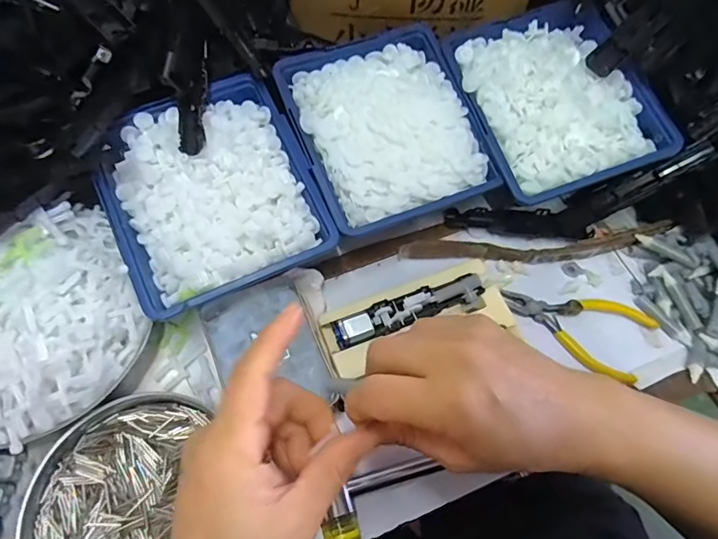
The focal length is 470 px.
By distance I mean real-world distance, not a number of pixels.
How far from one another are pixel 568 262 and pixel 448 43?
0.688 feet

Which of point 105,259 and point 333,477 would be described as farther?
point 105,259

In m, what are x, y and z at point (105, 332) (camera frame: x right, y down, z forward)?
(-0.173, 0.043, 0.319)

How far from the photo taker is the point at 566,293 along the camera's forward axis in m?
0.39

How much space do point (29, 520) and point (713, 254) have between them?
1.676 ft

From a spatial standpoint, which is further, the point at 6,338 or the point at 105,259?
the point at 105,259

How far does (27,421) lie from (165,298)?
0.368ft

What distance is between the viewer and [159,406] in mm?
328

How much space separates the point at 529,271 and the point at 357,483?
0.21 meters

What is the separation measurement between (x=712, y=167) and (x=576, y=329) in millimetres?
158

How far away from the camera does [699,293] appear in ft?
1.25

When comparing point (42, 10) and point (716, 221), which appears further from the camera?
point (716, 221)

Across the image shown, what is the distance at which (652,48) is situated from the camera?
37.2cm

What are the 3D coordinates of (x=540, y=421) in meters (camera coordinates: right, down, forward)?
(0.086, 0.072, 0.222)

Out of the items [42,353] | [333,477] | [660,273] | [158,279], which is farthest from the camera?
[660,273]

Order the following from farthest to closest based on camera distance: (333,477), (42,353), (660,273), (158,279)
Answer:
(660,273), (158,279), (42,353), (333,477)

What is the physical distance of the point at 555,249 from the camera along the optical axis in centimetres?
38.5

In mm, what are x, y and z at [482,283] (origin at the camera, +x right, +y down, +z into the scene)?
(96, 11, 367)

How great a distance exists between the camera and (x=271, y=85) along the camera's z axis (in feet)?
1.24

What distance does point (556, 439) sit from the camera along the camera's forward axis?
22.3 centimetres

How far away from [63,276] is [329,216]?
18.6 centimetres

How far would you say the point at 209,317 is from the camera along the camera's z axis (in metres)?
0.35

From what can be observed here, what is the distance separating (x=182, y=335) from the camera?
0.37 m
